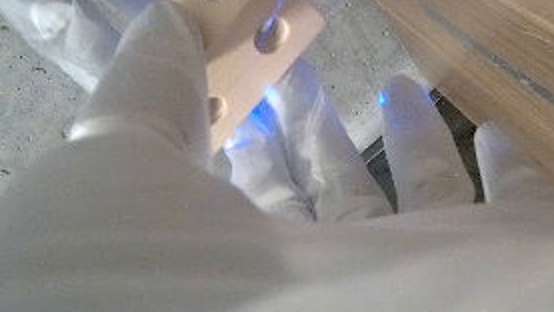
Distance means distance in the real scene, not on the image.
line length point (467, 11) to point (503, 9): 6.8 centimetres
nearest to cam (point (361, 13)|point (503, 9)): point (503, 9)
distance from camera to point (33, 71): 65.9 centimetres
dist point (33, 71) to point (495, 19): 58.3 centimetres
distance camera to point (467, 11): 36.1 centimetres
